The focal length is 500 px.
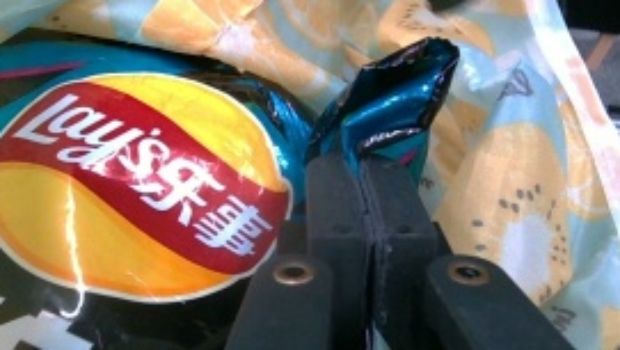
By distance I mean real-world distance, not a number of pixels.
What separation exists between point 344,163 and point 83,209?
0.06 m

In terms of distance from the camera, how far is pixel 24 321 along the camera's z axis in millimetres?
88

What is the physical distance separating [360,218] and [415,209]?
1.0cm

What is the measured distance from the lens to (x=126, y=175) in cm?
12.1

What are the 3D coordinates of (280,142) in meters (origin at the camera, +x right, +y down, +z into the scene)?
(-0.007, -0.008, 0.123)

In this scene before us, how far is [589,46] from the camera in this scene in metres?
1.29

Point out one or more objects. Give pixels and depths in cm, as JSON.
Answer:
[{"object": "logo", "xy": [133, 186], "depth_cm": 12.1}]

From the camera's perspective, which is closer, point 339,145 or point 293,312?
point 293,312

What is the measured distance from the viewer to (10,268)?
0.09 metres

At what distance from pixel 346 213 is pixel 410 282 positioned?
16mm

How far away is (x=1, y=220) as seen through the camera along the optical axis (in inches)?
4.23

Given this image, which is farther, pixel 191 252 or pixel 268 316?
pixel 191 252

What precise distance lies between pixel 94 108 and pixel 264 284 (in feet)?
0.28

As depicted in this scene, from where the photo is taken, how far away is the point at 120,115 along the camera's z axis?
12.8cm

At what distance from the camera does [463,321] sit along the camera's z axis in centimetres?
6.2

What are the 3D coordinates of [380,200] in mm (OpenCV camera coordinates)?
(13, 4, 90)

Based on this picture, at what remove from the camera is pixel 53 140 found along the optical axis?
0.12 meters

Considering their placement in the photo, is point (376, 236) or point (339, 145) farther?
point (339, 145)
